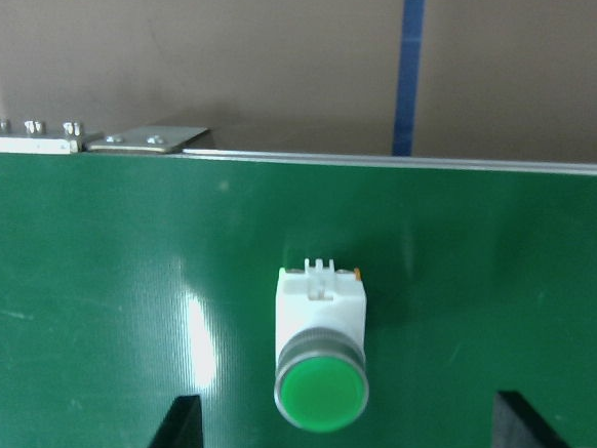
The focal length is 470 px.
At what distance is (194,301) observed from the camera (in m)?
0.20

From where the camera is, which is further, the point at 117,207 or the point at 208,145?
the point at 208,145

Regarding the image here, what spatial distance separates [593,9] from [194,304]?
0.23 metres

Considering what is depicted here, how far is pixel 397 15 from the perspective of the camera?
0.743 feet

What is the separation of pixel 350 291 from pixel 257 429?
0.09 m

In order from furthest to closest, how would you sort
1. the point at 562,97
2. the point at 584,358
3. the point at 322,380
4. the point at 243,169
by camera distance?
the point at 562,97 → the point at 584,358 → the point at 243,169 → the point at 322,380

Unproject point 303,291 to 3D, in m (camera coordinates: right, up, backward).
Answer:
(0.002, -0.025, -0.175)

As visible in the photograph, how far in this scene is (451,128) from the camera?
24.1 cm

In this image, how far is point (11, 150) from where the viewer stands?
0.18 meters

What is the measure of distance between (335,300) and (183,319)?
2.83 inches

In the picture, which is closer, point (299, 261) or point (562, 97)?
point (299, 261)

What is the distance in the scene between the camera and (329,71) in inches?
9.24

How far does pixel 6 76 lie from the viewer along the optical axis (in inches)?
9.41

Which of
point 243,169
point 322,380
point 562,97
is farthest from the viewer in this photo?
point 562,97

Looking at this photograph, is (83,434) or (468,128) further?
(468,128)

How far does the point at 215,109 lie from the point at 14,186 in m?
0.10

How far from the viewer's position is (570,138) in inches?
9.50

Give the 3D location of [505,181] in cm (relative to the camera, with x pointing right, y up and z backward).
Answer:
(8.0, 1.6, -18.3)

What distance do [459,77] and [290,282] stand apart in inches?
5.37

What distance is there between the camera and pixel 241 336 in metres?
0.21

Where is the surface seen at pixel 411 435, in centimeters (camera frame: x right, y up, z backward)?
(5.3, -9.9, -22.0)

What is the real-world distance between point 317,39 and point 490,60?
0.09 metres

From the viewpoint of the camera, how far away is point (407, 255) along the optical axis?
7.63 inches
